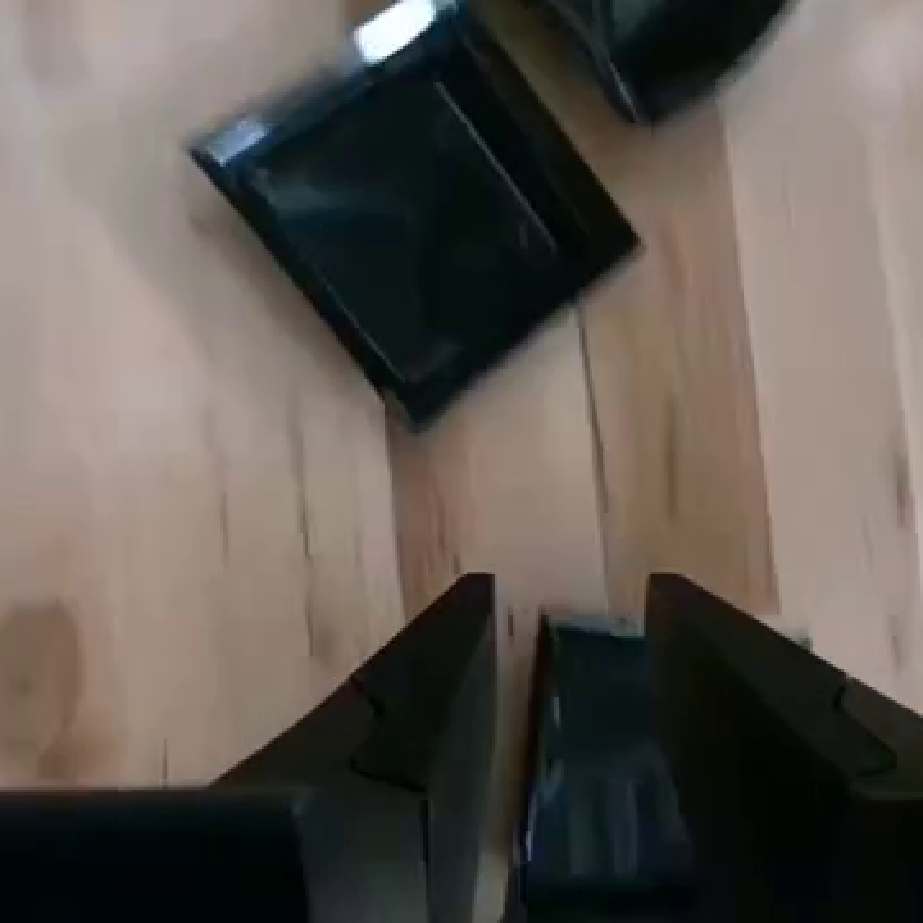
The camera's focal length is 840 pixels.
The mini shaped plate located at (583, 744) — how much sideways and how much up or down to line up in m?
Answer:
Right 0.005 metres; down 0.052 metres
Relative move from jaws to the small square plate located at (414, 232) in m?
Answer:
Left 0.028 metres; up 0.042 metres; forward 0.068 metres
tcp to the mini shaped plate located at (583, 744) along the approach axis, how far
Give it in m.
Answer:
0.036 metres
